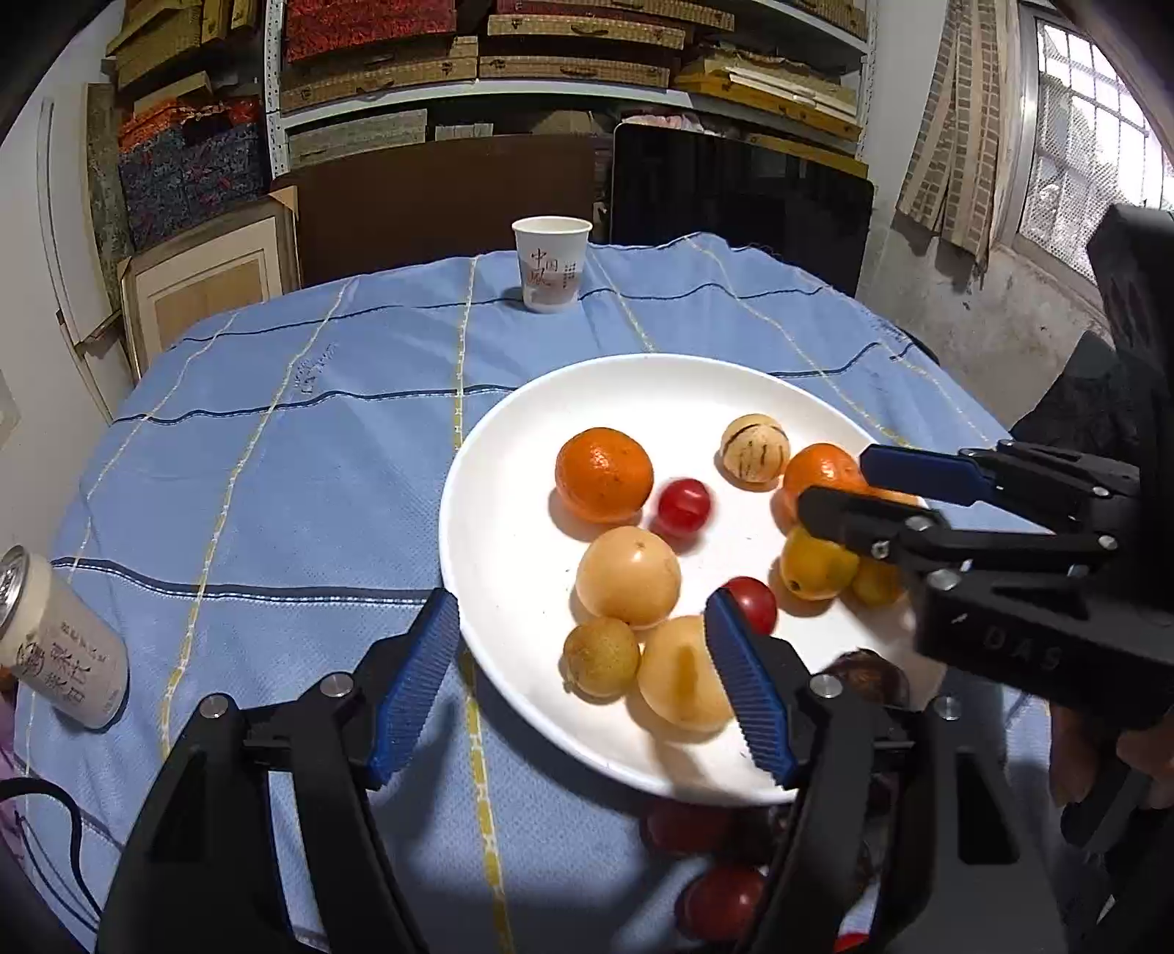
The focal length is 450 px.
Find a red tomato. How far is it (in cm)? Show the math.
Location: (682, 508)
Opposite edges: (684, 479), (684, 536)
Span in the image = 536 - 479 = 57 px
Actual span: about 2.5 cm
Depth = focal length * actual span / span in the image = 450 * 2.5 / 57 = 19.7 cm
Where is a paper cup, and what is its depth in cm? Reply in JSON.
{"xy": [552, 243], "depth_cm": 34.9}
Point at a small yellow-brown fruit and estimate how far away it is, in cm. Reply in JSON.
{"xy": [756, 448], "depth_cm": 22.6}
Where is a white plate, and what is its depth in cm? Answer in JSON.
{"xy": [507, 561], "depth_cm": 18.9}
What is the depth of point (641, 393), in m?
0.27
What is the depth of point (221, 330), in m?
0.39
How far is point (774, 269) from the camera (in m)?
0.54
